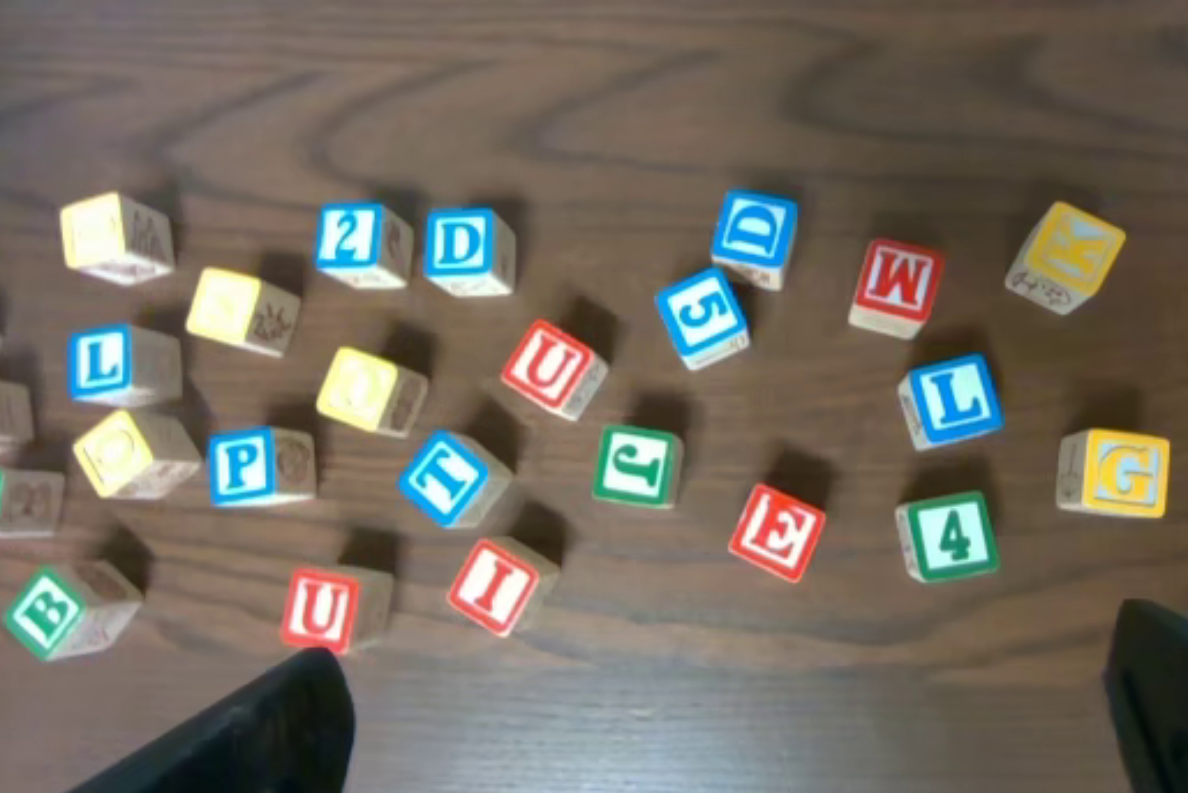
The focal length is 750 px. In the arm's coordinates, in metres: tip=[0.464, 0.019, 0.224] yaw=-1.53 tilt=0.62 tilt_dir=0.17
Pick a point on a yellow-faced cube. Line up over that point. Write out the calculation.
Yellow-faced cube: at (243, 310)
Spot straight below the gripper: (754, 596)
Gap right in the picture ≈ -0.226 m
Gap up in the picture ≈ 0.121 m
Picture right, in the arm's axes = (cos(yaw), sin(yaw)) = (cos(-1.53), sin(-1.53)) = (0.041, -0.999)
Picture up, in the arm's axes = (-sin(yaw), cos(yaw)) = (0.999, 0.041)
Move = gap right · picture right + gap up · picture up = -0.226 · (0.041, -0.999) + 0.121 · (0.999, 0.041) = (0.112, 0.231) m
Target = tip + move = (0.464, 0.019) + (0.112, 0.231) = (0.576, 0.250) m
Distance to move = √(0.112² + 0.231²) = 0.257 m
Lined up before moving (within 0.02 m)? 0.257 ≥ 0.02, so no
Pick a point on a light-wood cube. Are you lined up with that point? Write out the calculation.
Light-wood cube: at (116, 230)
Spot straight below the gripper: (754, 596)
Gap right in the picture ≈ -0.295 m
Gap up in the picture ≈ 0.162 m
Picture right, in the arm's axes = (cos(yaw), sin(yaw)) = (cos(-1.53), sin(-1.53)) = (0.041, -0.999)
Picture up, in the arm's axes = (-sin(yaw), cos(yaw)) = (0.999, 0.041)
Move = gap right · picture right + gap up · picture up = -0.295 · (0.041, -0.999) + 0.162 · (0.999, 0.041) = (0.150, 0.301) m
Target = tip + move = (0.464, 0.019) + (0.150, 0.301) = (0.614, 0.320) m
Distance to move = √(0.150² + 0.301²) = 0.336 m
Lined up (within 0.02 m)? 0.336 ≥ 0.02, so no
